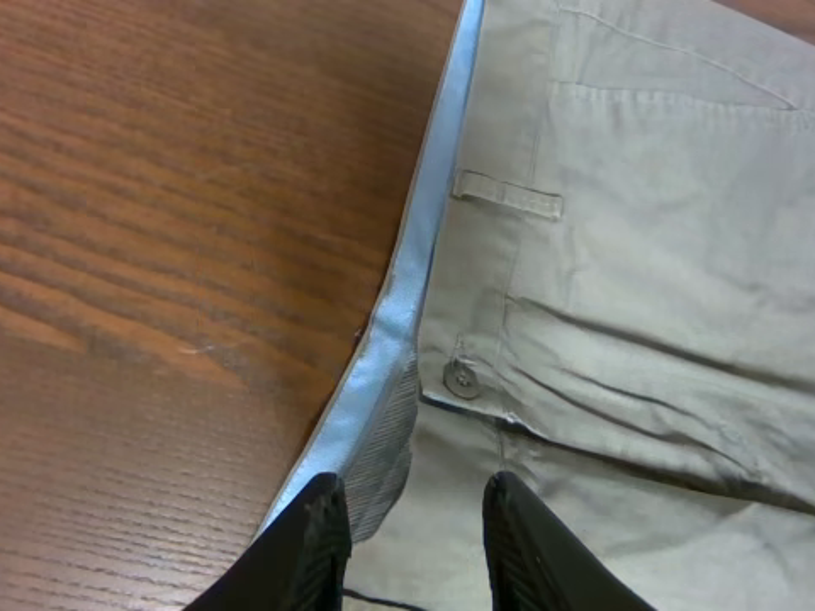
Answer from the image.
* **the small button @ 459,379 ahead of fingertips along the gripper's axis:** 123 mm
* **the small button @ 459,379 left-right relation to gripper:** Right
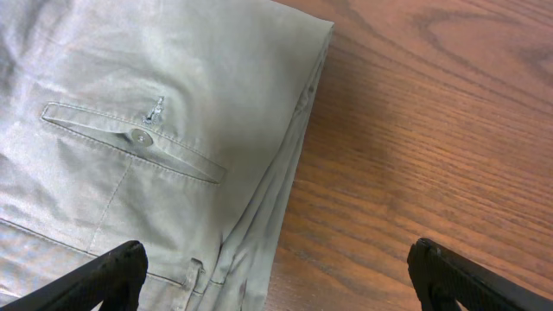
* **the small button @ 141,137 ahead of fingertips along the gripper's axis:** 108 mm
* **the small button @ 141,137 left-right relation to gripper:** Left
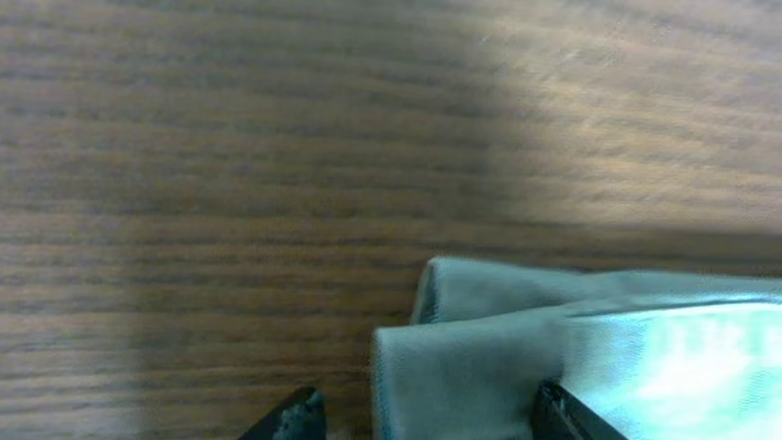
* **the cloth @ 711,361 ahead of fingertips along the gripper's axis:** 19 mm
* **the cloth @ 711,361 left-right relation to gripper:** Right
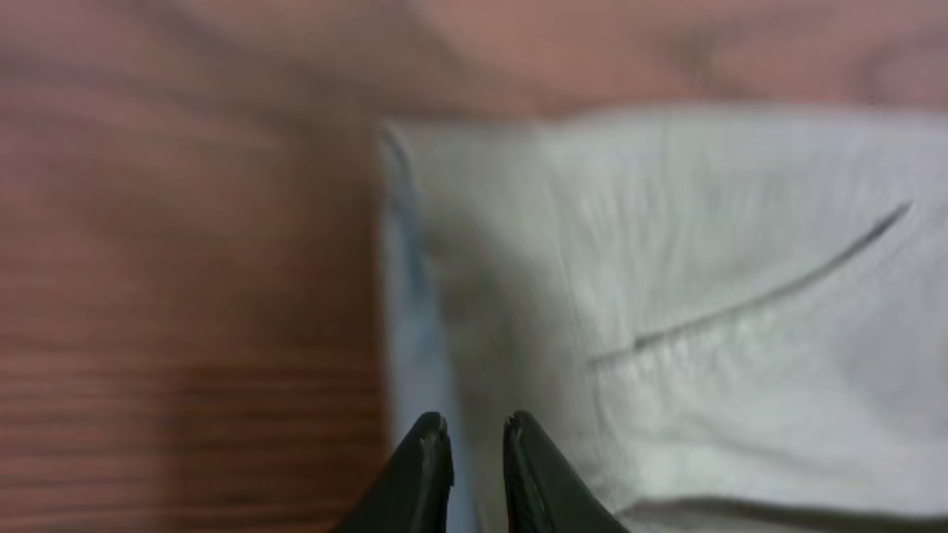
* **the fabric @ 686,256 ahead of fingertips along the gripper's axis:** 75 mm
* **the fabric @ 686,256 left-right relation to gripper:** Right
